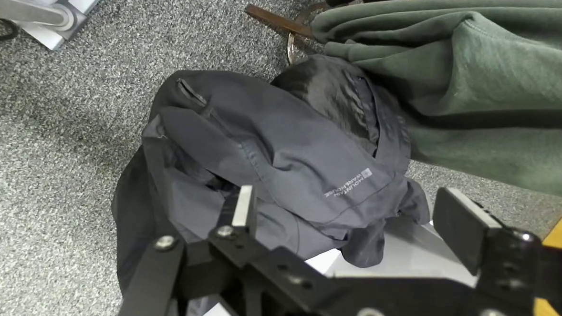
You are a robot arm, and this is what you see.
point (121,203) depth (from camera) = 0.63 metres
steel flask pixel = not in view
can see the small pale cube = no
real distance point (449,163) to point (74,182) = 1.03 metres
